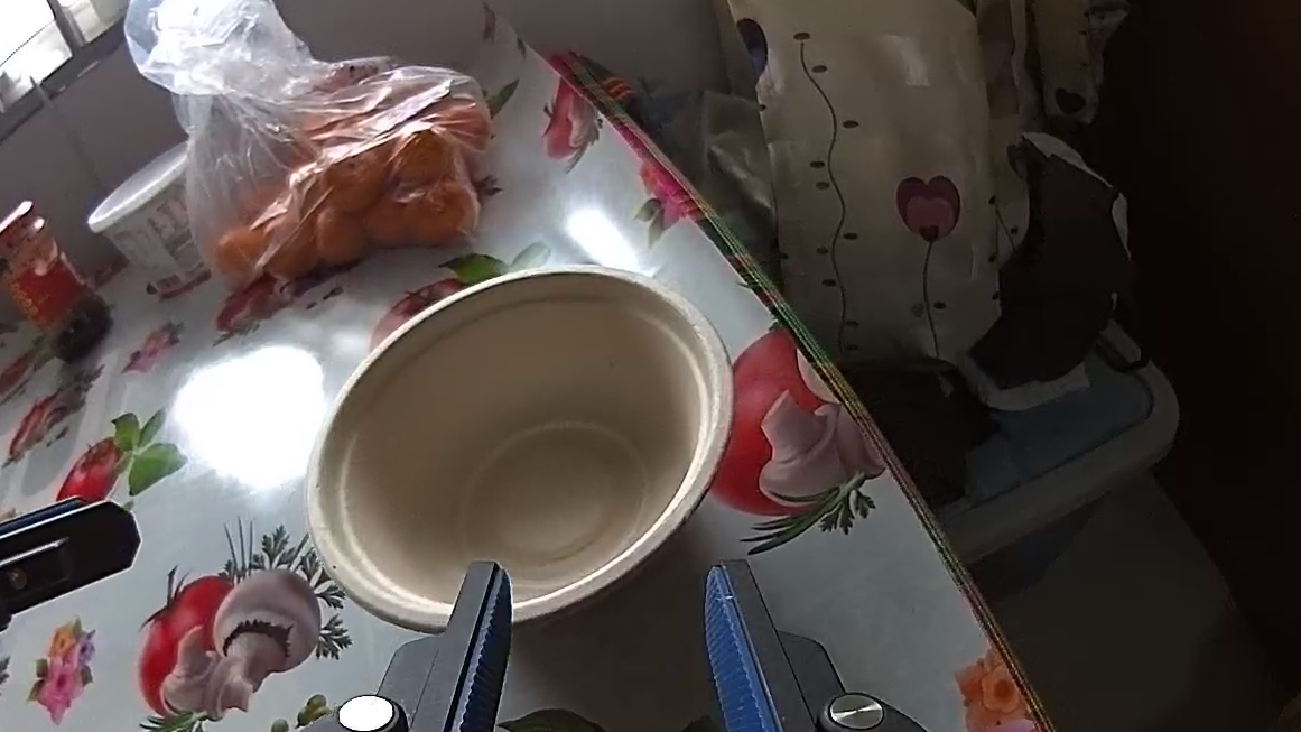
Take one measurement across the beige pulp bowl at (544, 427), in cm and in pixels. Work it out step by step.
True size ≈ 12.7 cm
Edge pixels: (339, 582), (701, 314)
Apparent size = √((701 - 339)² + (582 - 314)²) = 450 px
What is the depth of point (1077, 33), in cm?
51.0
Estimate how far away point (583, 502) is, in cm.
22.8
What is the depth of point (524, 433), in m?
0.249
